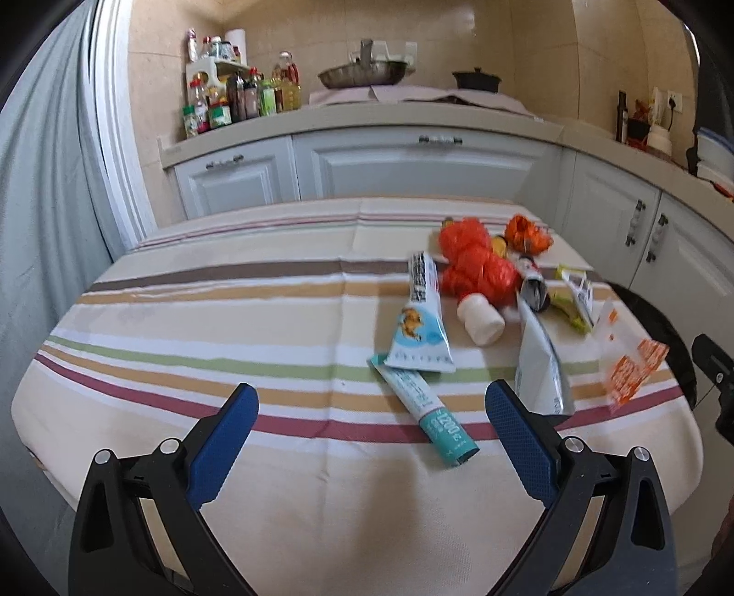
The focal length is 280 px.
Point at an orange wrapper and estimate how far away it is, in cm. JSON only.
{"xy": [528, 232], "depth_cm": 27.4}
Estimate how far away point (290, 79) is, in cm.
74.4
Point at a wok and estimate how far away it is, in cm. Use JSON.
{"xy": [363, 74], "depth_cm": 65.3}
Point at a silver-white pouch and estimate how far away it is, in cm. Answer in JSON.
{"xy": [542, 362], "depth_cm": 13.8}
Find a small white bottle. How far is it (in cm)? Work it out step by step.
Position in the image: (480, 319)
Edge pixels: (464, 330), (495, 307)
Apparent size = √((495 - 464)² + (330 - 307)²) = 39 px
Physical size ≈ 2.7 cm
Depth = focal length · physical size / apparent size = 280 · 2.7 / 39 = 19.4 cm
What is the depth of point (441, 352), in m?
0.168
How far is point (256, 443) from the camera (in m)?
0.137
